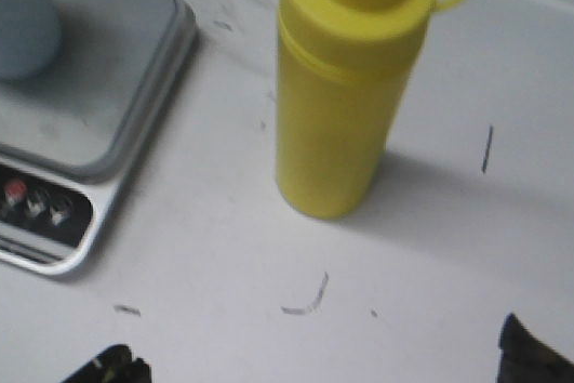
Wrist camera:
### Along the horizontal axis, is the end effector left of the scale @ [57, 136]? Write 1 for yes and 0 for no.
0

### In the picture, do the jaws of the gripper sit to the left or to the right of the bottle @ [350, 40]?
left

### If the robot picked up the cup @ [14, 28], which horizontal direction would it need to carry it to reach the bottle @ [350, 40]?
right

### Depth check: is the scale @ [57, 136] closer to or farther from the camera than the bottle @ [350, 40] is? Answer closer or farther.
farther

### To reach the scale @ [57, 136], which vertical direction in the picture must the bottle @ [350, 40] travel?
down

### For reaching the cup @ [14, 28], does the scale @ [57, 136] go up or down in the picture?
up

